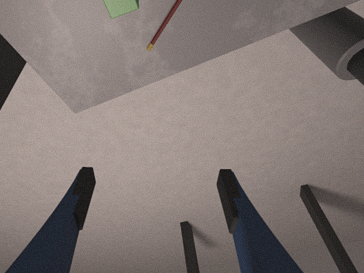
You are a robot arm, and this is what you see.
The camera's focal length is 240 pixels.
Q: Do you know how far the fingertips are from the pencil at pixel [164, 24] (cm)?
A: 29.3 cm
